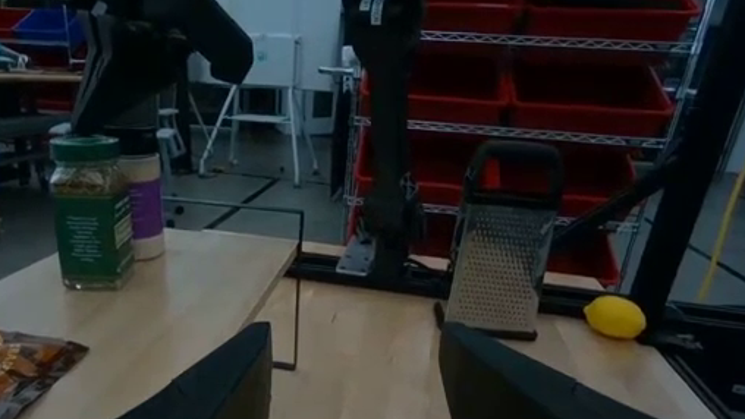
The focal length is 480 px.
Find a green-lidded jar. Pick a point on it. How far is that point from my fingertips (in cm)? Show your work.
Where the fingertips would meet: pixel (359, 347), depth: about 11.0 cm
Green-lidded jar: pixel (88, 183), depth: about 33.0 cm
Ahead = object depth - fingertip depth = 33.0 - 11.0 = 22.0 cm
Right of the fingertips: about -16.8 cm
Down from the fingertips: about -7.5 cm
Distance = sqrt(ahead^2 + right^2 + down^2) = sqrt(22.0^2 + (-16.8)^2 + (-7.5)^2) = 28.7 cm
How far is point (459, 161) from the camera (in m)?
2.080
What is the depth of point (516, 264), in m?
0.594
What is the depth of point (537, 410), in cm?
6.9
